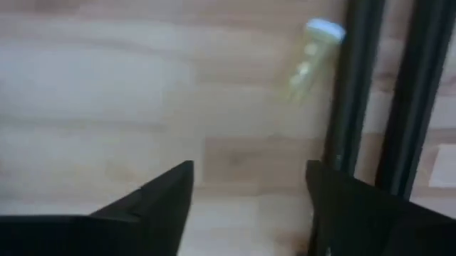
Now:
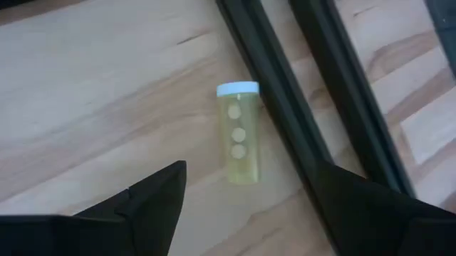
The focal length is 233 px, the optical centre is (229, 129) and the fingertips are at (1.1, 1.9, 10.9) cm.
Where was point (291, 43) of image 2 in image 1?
[394, 20]
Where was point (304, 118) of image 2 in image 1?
[362, 86]
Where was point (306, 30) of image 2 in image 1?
[415, 14]
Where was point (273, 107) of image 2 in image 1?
[343, 62]
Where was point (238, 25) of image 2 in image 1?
out of view
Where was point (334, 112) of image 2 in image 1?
[389, 99]
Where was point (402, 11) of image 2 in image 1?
out of view
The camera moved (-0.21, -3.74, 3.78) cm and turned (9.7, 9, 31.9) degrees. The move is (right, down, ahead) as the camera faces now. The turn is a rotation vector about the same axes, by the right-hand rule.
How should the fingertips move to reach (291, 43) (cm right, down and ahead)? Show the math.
In image 1: (394, 20)
Lens distortion: small, but the parallax is too slight for a reliable depth
Estimated depth ≈ 17.0 cm
Right of the camera = (x - centre x) · depth / focal length = (291 - 229) · 17.0 / 233 = 4.5 cm
Down from the camera = (y - centre y) · depth / focal length = (43 - 129) · 17.0 / 233 = -6.3 cm
Offset = (right, down, depth) - fingertips = (4.5, -6.3, 17.0) - (1.1, 1.9, 10.9) = (3.4, -8.2, 6.1) cm
Between the fingers? no
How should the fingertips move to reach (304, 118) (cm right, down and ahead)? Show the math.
In image 1: (362, 86)
Lens distortion: small
With the camera's turn undone = (362, 86) rotated by (-9.7, -9, -31.9) degrees = (287, 78)
Parallax in y = 78 - 118 = -40 px
Pixels from centre = 78 - 129 = -51 px
Depth = (focal length · move down - pixels from centre · move ahead) / parallax = (233 · (-3.74) - (-51) · 3.78) / (-40) = (-871.42 - (-192.78)) / (-40) = -678.64 / (-40) = 17.0 cm
Right of the camera = (x - centre x) · depth / focal length = (304 - 229) · 17.0 / 233 = 5.5 cm
Down from the camera = (y - centre y) · depth / focal length = (118 - 129) · 17.0 / 233 = -0.8 cm
Offset = (right, down, depth) - fingertips = (5.5, -0.8, 17.0) - (1.1, 1.9, 10.9) = (4.4, -2.7, 6.1) cm
Between the fingers? no
